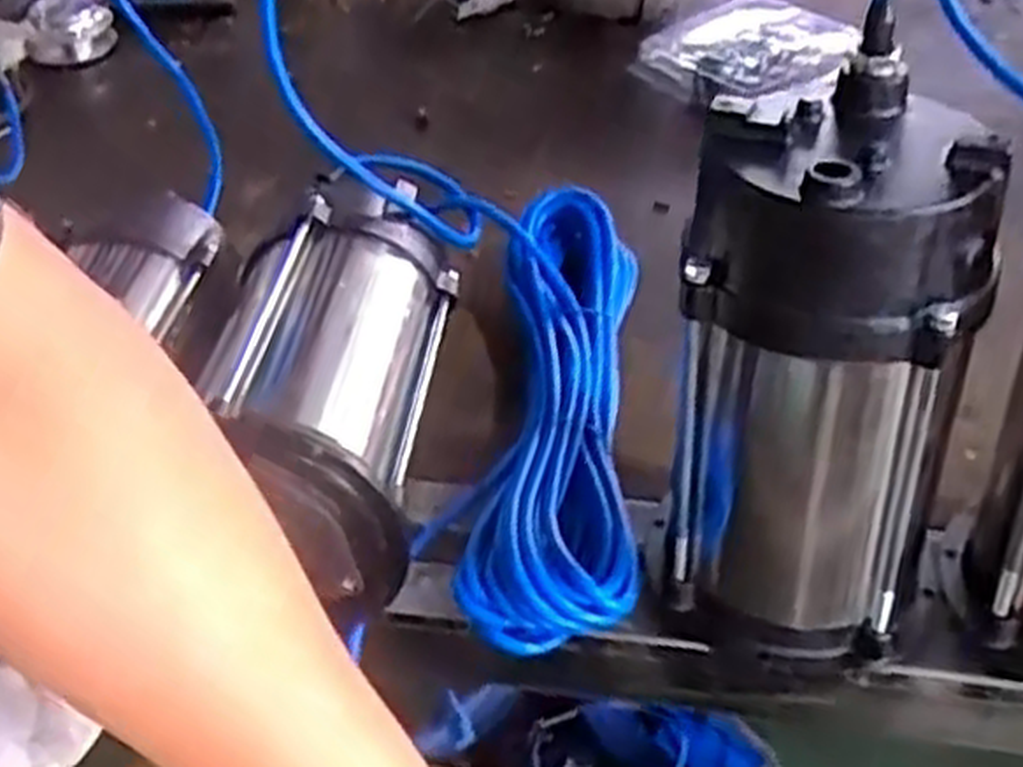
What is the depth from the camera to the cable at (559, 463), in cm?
70.7
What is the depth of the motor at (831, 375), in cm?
53.6
